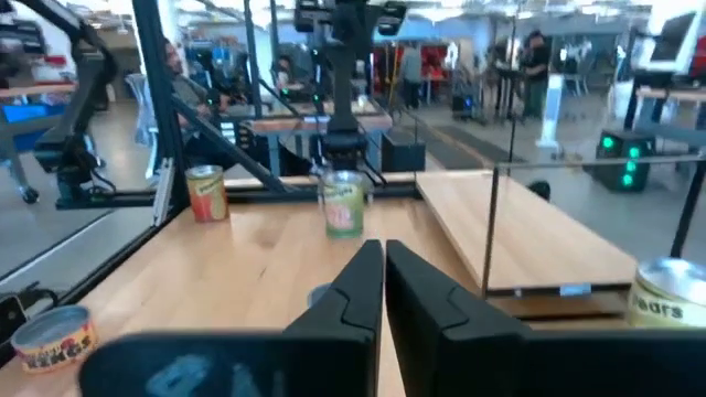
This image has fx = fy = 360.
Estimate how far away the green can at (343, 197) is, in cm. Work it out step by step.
Real span ≈ 11.3 cm
Edge pixels: (343, 171), (343, 237)
Apparent span = 237 − 171 = 66 px
Depth = focal length × real span ÷ apparent span = 360 × 11.3 ÷ 66 = 61.6 cm
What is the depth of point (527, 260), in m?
0.431
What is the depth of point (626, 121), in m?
3.653
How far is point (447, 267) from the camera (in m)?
0.508
